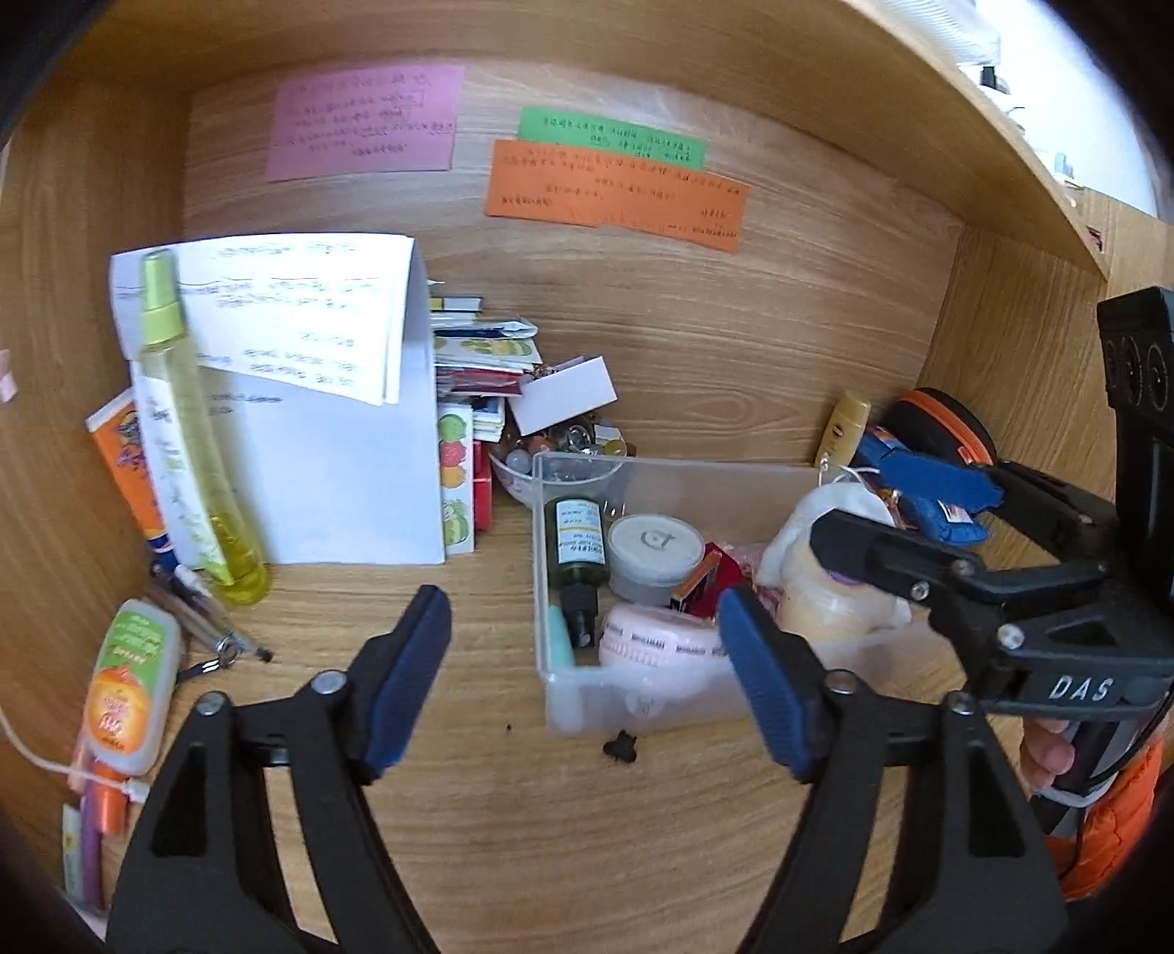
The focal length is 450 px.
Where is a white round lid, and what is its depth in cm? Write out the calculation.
Location: (652, 547)
Edge pixels: (608, 550), (704, 550)
Apparent span = 704 − 608 = 96 px
Actual span ≈ 6.3 cm
Depth = focal length × actual span / apparent span = 450 × 6.3 / 96 = 29.5 cm
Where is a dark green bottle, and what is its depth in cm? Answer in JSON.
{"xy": [579, 547], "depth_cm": 26.3}
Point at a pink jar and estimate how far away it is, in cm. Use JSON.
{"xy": [652, 646], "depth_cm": 19.4}
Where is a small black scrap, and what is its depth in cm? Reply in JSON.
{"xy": [621, 748], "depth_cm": 19.8}
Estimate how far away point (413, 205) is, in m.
0.270
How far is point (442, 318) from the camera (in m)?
0.268
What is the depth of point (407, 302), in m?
0.181
